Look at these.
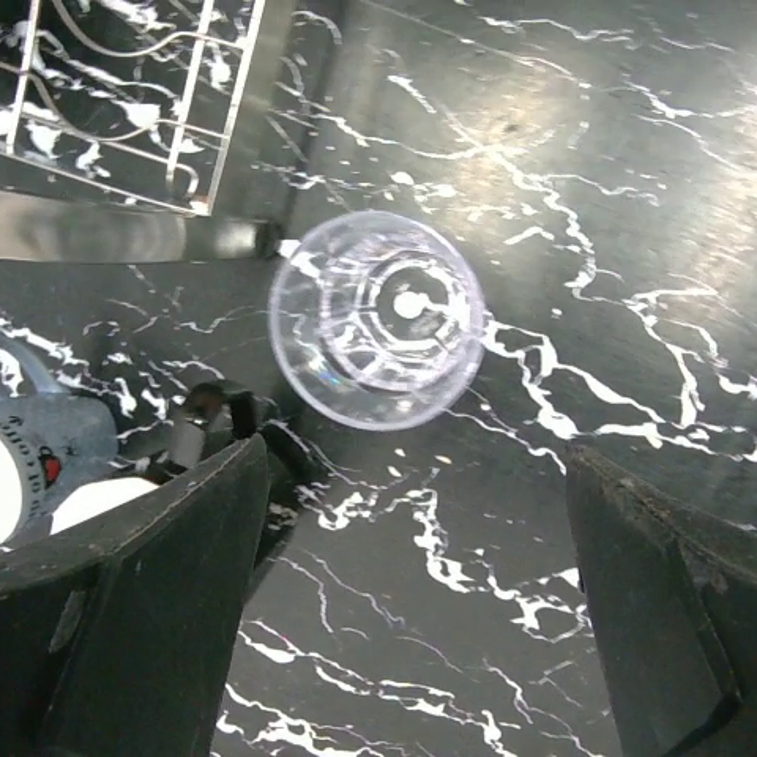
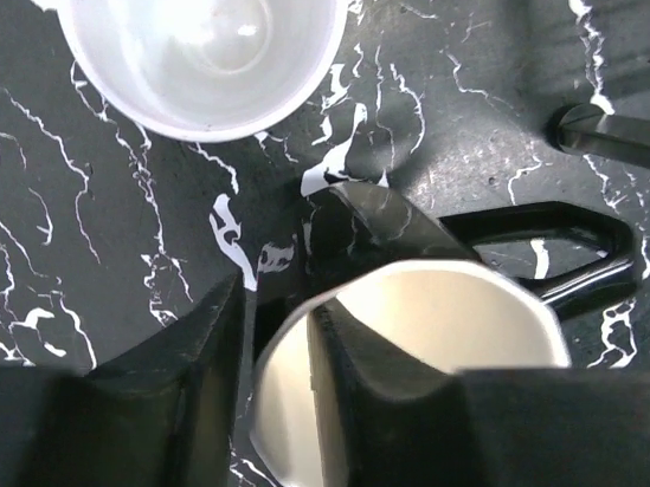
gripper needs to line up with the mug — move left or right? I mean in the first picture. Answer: Left
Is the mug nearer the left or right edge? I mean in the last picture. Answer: Right
